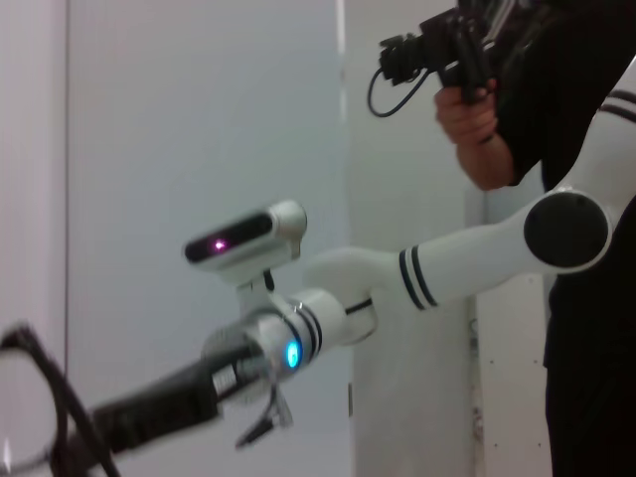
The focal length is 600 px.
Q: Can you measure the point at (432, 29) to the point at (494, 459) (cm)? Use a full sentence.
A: The segment joining the point at (432, 29) and the point at (494, 459) has a length of 142.5 centimetres.
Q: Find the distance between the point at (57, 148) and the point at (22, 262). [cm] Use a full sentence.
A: The direct distance between the point at (57, 148) and the point at (22, 262) works out to 18.2 centimetres.
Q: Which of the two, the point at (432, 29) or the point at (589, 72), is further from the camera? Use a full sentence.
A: Between the point at (432, 29) and the point at (589, 72), the object deeper in the scene is the point at (589, 72).
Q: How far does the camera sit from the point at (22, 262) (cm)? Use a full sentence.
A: Relative to the camera, the point at (22, 262) sits at a depth of 73.3 centimetres.
